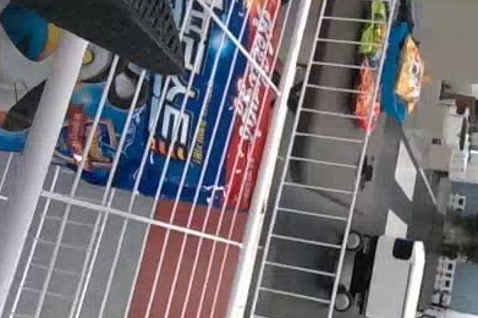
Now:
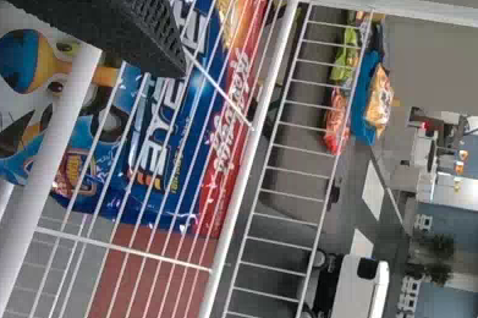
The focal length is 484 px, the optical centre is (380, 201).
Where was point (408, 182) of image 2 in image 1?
[441, 161]
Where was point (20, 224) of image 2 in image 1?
[22, 188]
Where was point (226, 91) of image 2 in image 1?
[248, 49]
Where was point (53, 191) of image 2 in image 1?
[73, 164]
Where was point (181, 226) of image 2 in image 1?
[207, 199]
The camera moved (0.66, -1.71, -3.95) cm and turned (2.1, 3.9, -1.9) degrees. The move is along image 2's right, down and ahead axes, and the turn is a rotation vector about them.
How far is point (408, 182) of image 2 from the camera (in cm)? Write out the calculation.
Match in image 1: (441, 161)
Lens distortion: small
With the camera's turn undone = (441, 161) rotated by (-2.1, -3.9, 1.9) degrees = (409, 180)
Disparity in y = 180 - 182 = -2 px, too small to triangulate
Depth ≈ 810.0 cm
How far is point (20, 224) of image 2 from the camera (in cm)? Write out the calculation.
Match in image 1: (22, 188)
Lens distortion: too large to triangulate
Depth ≈ 26.3 cm
